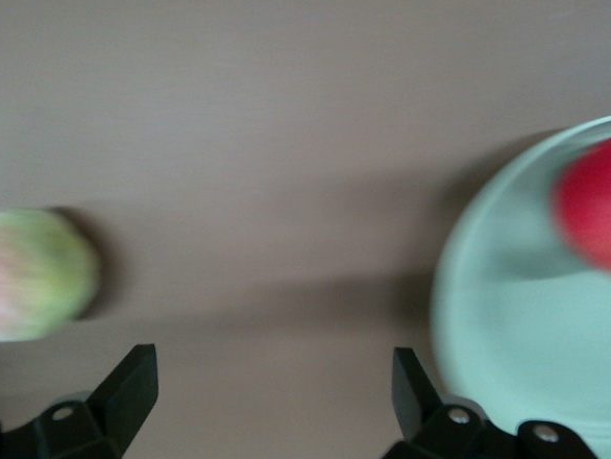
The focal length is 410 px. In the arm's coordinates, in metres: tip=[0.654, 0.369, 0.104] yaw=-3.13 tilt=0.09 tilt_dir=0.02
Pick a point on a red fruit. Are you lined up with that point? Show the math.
Red fruit: pixel (595, 190)
Spot straight below the gripper: (302, 279)
Gap right in the picture ~ 0.150 m
Gap up in the picture ~ 0.063 m
Picture right, in the arm's axes = (cos(yaw), sin(yaw)) = (cos(-3.13), sin(-3.13)) = (-1.000, -0.012)
Picture up, in the arm's axes = (-sin(yaw), cos(yaw)) = (0.012, -1.000)
Move = gap right * picture right + gap up * picture up = 0.150 * (-1.000, -0.012) + 0.063 * (0.012, -1.000) = (-0.149, -0.065) m
Goal = tip + move = (0.654, 0.369) + (-0.149, -0.065) = (0.505, 0.304) m
Distance to move = sqrt((-0.149)**2 + (-0.065)**2) = 0.163 m
Lined up (within 0.02 m)? 0.163 >= 0.02, so no
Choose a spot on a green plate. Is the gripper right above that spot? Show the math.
Green plate: pixel (535, 325)
Spot straight below the gripper: (302, 279)
Gap right in the picture ~ 0.150 m
Gap up in the picture ~ -0.027 m
Picture right, in the arm's axes = (cos(yaw), sin(yaw)) = (cos(-3.13), sin(-3.13)) = (-1.000, -0.012)
Picture up, in the arm's axes = (-sin(yaw), cos(yaw)) = (0.012, -1.000)
Move = gap right * picture right + gap up * picture up = 0.150 * (-1.000, -0.012) + (-0.027) * (0.012, -1.000) = (-0.150, 0.025) m
Goal = tip + move = (0.654, 0.369) + (-0.150, 0.025) = (0.504, 0.394) m
Distance to move = sqrt((-0.150)**2 + 0.025**2) = 0.152 m
Lined up (within 0.02 m)? 0.152 >= 0.02, so no
